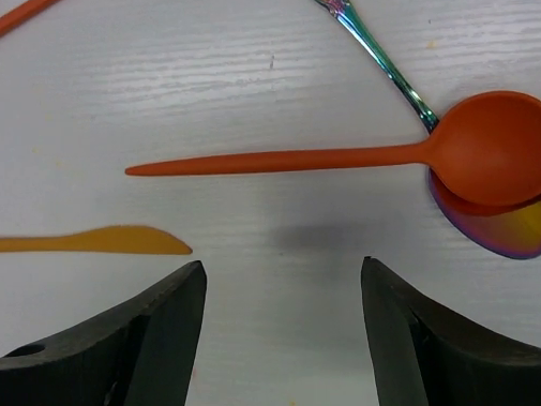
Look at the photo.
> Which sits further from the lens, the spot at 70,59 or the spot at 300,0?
spot at 70,59
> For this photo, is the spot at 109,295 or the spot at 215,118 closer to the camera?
spot at 215,118
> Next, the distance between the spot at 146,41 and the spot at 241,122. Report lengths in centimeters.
5.2
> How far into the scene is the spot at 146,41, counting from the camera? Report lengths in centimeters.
18.2
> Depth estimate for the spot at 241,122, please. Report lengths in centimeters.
18.2
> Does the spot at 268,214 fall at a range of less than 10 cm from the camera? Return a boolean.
False
